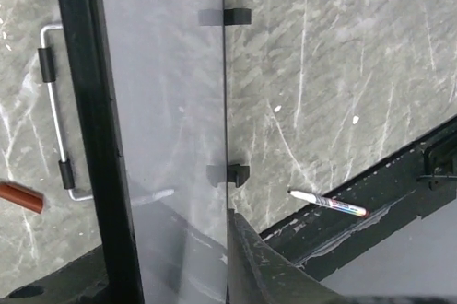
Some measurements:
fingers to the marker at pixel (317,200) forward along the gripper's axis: 19.4 cm.
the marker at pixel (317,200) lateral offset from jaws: Right: 13.3 cm.
